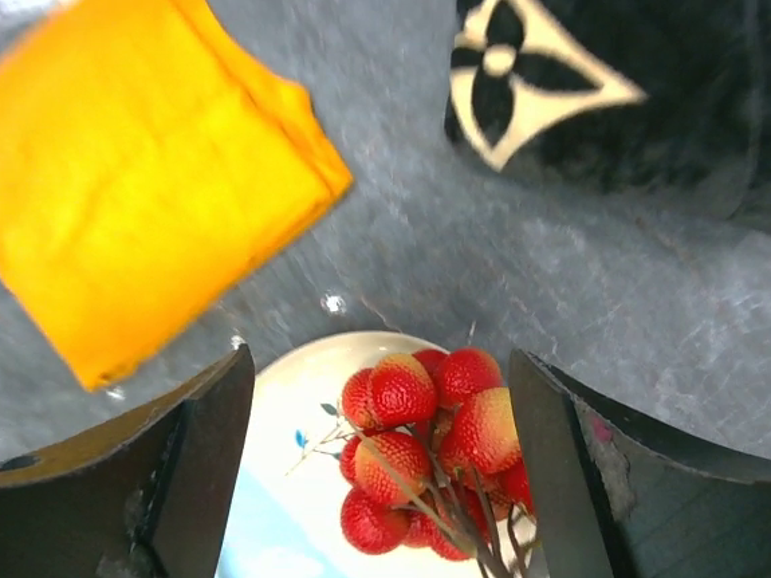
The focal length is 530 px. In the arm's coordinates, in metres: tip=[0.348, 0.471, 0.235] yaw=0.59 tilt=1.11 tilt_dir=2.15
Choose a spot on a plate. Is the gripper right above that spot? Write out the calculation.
Plate: pixel (287, 558)
Spot straight below the gripper: (376, 391)
Error right in the image ≈ -0.055 m
Error up in the image ≈ -0.098 m
Image right, in the arm's axes = (cos(yaw), sin(yaw)) = (cos(0.59), sin(0.59)) = (0.831, 0.556)
Image up, in the arm's axes = (-sin(yaw), cos(yaw)) = (-0.556, 0.831)
Move = error right × image right + error up × image up = -0.055 × (0.831, 0.556) + (-0.098) × (-0.556, 0.831) = (0.009, -0.112) m
Goal = tip + move = (0.348, 0.471) + (0.009, -0.112) = (0.357, 0.359) m
Distance to move = √(0.009² + (-0.112)²) = 0.112 m
Lined up (within 0.02 m)? 0.112 ≥ 0.02, so no
